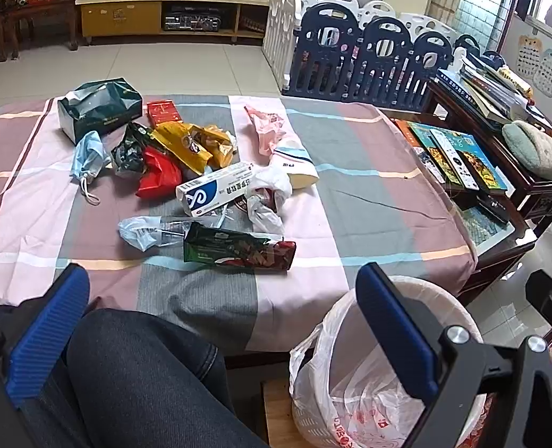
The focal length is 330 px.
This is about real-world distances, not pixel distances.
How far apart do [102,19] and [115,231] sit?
2.215 metres

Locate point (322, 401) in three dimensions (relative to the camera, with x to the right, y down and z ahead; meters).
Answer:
(0.059, 0.201, 0.328)

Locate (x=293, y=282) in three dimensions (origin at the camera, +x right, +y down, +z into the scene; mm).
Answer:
(24, 79, 436)

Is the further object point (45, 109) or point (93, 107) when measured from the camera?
point (45, 109)

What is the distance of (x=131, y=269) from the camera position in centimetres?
38.2

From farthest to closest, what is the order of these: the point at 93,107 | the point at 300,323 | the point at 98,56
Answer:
the point at 98,56 > the point at 93,107 > the point at 300,323

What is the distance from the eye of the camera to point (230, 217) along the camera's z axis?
488mm

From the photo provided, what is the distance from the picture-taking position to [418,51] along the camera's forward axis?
1696 millimetres

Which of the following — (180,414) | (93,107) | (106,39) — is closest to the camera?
(180,414)

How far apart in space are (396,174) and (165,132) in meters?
0.467

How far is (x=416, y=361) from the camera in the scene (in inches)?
3.05

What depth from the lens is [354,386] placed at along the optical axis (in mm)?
509

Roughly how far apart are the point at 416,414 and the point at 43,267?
0.625 m

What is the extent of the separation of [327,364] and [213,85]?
1.759 m

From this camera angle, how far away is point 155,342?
11.37 inches

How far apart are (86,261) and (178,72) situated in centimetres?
177.5

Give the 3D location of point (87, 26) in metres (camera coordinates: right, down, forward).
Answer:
(-1.335, -1.414, 1.756)

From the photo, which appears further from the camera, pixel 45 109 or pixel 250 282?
pixel 45 109

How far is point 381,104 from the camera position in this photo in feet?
6.440

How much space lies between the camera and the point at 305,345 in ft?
1.375

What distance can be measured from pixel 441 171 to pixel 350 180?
240mm

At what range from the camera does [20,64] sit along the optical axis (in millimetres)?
1608

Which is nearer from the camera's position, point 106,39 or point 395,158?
point 395,158
